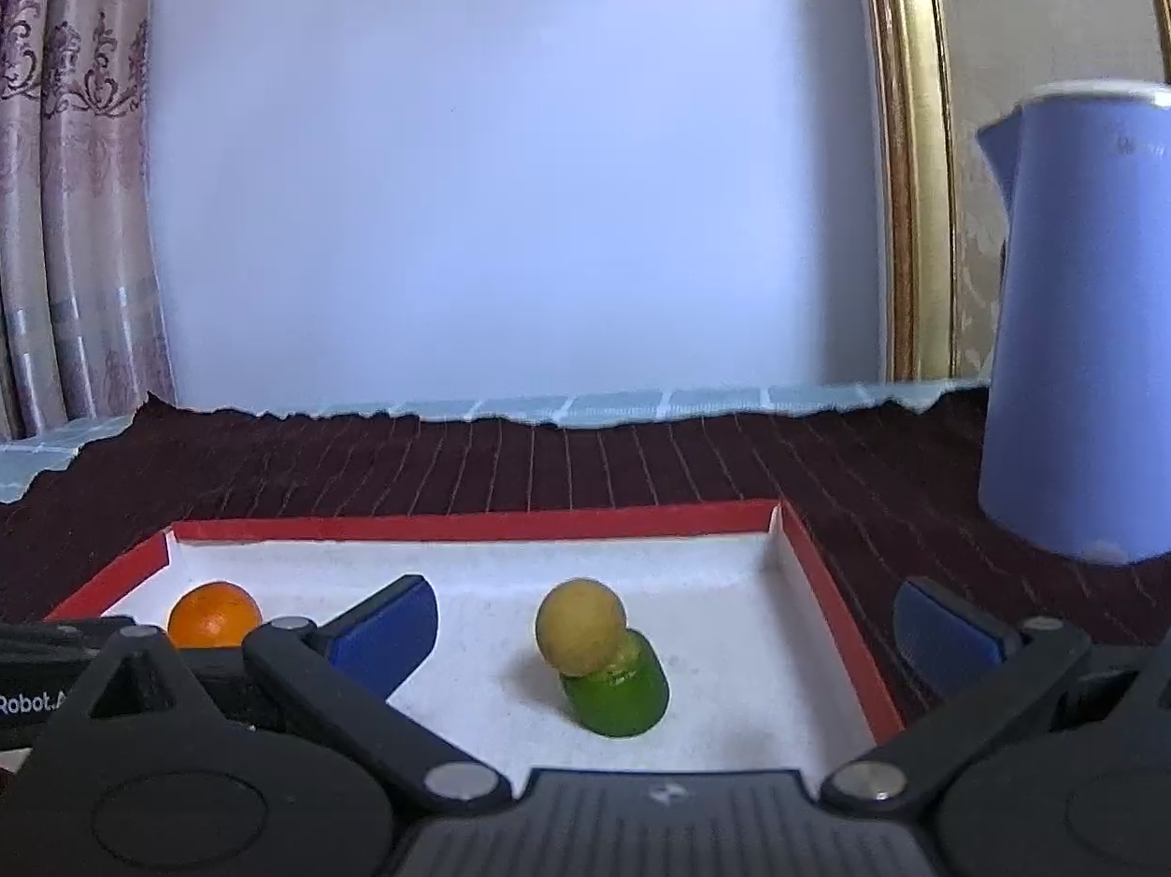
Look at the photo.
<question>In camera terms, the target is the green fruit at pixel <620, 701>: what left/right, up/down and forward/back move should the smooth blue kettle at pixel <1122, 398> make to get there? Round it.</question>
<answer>23 cm to the left, 9 cm down, 7 cm back</answer>
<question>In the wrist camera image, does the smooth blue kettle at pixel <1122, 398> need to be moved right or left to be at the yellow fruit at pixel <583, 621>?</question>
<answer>left</answer>
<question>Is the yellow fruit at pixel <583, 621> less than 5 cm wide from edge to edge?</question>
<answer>yes</answer>
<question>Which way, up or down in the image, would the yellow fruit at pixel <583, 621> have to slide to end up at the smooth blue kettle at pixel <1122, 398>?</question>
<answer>up</answer>
